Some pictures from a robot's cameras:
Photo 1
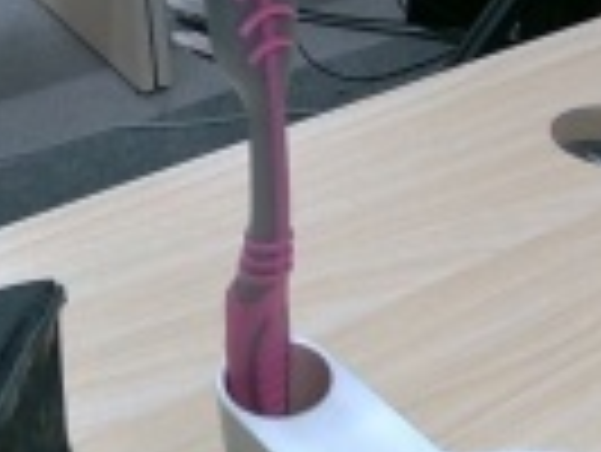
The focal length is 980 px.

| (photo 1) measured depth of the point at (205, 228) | 14.9 inches |
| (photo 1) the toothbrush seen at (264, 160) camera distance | 5.6 inches |
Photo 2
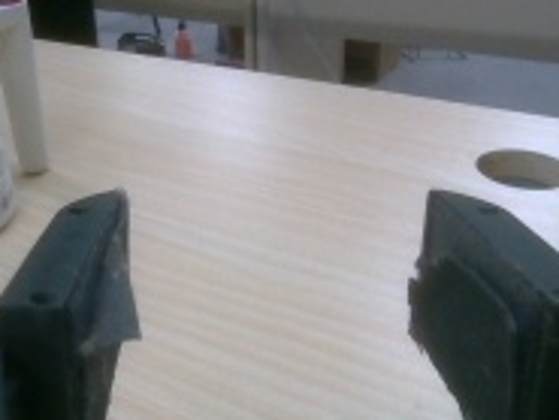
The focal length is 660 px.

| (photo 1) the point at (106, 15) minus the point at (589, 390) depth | 58.6 inches |
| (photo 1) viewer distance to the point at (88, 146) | 65.0 inches |
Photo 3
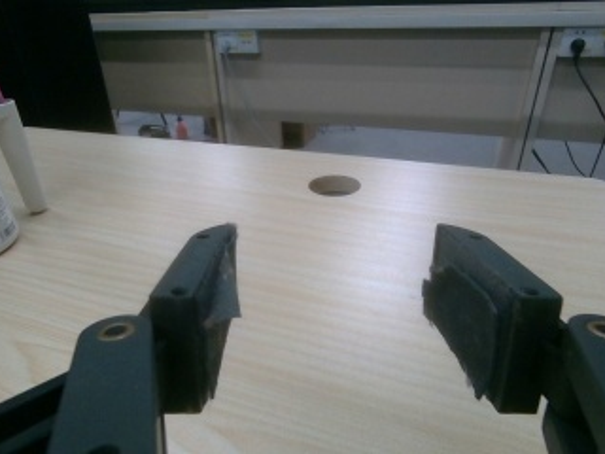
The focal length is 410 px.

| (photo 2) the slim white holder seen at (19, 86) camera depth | 13.4 inches |
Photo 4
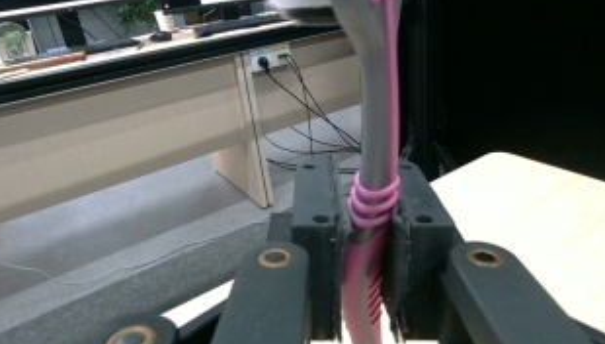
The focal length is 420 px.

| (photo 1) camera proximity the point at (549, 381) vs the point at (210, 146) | the point at (549, 381) |
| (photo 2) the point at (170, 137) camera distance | 16.4 inches |
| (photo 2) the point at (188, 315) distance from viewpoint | 10.4 inches |
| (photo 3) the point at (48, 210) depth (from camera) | 14.7 inches |
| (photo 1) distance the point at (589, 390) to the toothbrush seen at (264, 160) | 7.8 inches |
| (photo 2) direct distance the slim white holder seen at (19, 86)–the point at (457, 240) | 12.0 inches |
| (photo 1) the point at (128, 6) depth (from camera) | 66.6 inches |
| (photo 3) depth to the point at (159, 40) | 66.5 inches |
